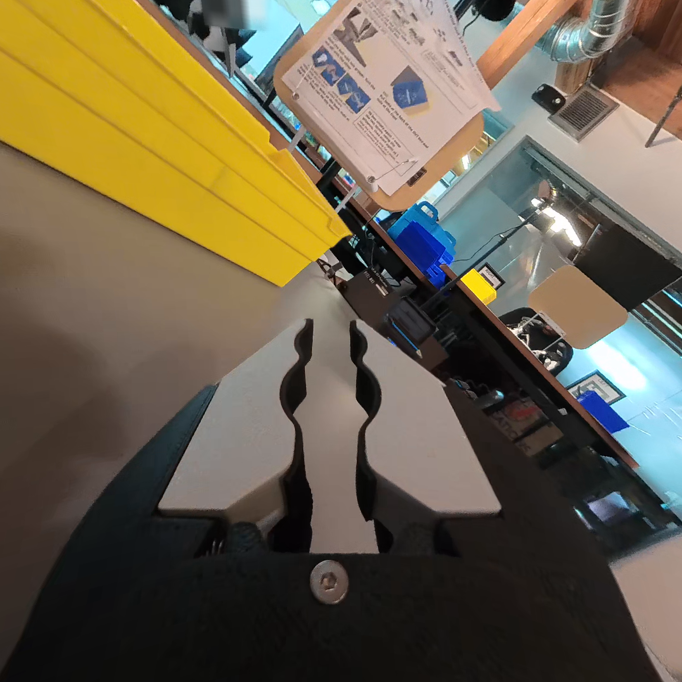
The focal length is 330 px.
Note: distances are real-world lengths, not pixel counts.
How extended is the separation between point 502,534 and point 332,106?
69.8 cm

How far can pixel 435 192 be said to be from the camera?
13.772 ft

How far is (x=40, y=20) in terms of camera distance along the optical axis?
0.173 m

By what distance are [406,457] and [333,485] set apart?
0.545 ft

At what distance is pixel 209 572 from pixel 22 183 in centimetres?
26.1

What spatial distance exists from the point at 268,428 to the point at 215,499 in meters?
0.020

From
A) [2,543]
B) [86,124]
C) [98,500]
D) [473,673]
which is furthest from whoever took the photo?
[86,124]

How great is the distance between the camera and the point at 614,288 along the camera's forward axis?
1405 millimetres

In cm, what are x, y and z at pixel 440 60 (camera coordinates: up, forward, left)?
(48.2, 59.7, -17.1)

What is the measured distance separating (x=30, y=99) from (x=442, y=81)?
608 millimetres

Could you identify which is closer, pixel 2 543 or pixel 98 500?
pixel 98 500

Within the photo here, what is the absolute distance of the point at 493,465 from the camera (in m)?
0.072

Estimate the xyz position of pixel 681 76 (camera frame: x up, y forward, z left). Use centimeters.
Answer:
(227.3, 303.9, -294.6)

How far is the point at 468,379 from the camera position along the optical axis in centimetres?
170.5

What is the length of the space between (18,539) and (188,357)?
11.7 cm

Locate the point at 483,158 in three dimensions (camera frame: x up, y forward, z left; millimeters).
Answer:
(2023, 3834, -1584)

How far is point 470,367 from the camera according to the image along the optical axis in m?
1.724

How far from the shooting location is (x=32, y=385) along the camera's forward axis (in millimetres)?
127

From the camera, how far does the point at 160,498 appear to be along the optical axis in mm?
64

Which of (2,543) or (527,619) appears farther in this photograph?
(2,543)

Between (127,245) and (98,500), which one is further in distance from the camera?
(127,245)

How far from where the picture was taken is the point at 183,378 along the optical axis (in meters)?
0.186

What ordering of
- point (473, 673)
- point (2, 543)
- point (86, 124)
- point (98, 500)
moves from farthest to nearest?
1. point (86, 124)
2. point (2, 543)
3. point (98, 500)
4. point (473, 673)
